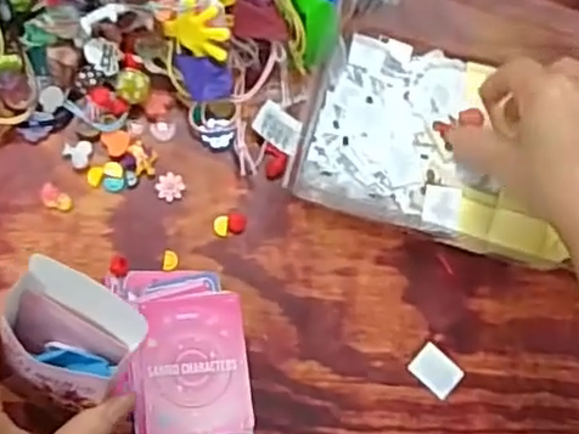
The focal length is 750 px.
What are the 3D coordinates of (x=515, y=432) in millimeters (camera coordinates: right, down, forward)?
(151, 145, 503)

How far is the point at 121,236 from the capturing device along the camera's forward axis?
0.479 metres

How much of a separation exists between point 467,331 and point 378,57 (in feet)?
0.639

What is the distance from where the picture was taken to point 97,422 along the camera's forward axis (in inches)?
14.72

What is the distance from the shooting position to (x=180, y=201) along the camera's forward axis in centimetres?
49.3

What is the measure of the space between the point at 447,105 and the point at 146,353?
0.256m

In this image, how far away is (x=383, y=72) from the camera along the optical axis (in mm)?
533

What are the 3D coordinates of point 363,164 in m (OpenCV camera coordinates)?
(0.047, -0.032, 0.508)

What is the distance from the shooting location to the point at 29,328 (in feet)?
1.269

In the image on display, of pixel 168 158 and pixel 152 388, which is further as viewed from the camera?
pixel 168 158

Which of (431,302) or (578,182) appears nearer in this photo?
(578,182)

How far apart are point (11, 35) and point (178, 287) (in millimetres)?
183

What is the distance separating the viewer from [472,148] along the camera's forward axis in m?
0.520

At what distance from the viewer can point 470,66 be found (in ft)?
1.797

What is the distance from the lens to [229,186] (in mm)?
504

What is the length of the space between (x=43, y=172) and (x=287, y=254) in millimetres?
168

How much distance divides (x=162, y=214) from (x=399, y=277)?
0.163 m

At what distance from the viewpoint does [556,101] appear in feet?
1.451

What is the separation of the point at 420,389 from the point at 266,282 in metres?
0.125

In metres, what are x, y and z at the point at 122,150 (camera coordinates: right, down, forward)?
(-0.108, -0.042, 0.487)
